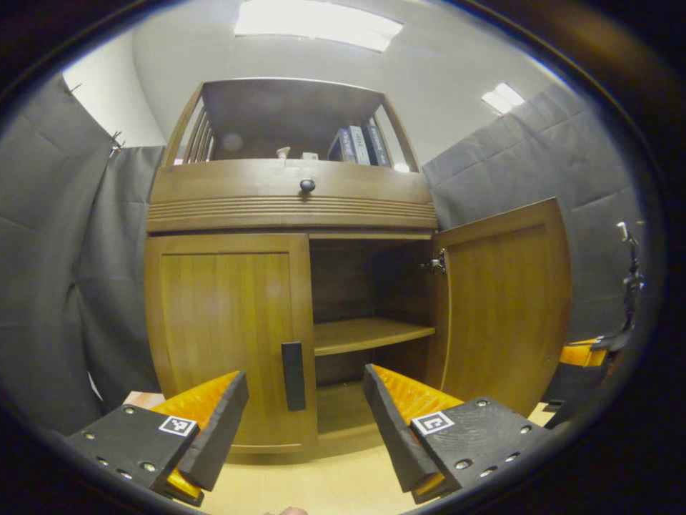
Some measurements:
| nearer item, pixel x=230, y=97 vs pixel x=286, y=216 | pixel x=286, y=216 |
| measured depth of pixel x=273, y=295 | 34.9 cm |
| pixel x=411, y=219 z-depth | 46.1 cm |
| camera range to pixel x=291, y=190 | 39.2 cm |
